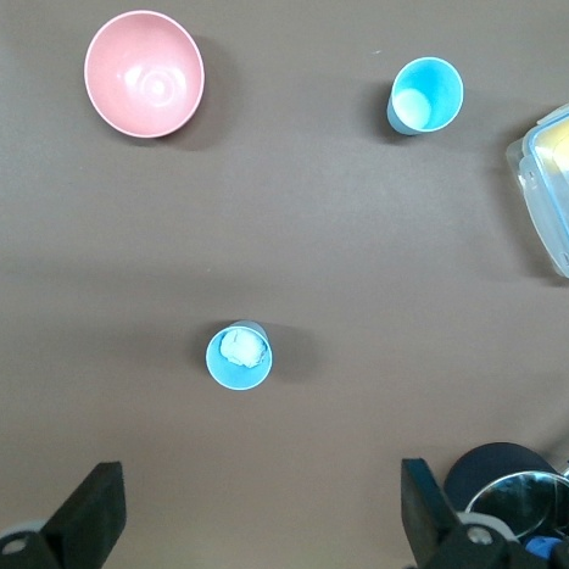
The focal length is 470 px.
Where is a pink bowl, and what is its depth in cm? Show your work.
Location: (144, 76)
Edges: (91, 100), (197, 47)
Size in pixels = sqrt((197 - 91)^2 + (100 - 47)^2) = 119 px
Physical size ≈ 13.7 cm
Depth = focal length * physical size / size in pixels = 470 * 13.7 / 119 = 54.1 cm
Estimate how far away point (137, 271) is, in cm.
61.1
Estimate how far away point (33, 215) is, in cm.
60.1
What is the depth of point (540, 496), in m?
0.584
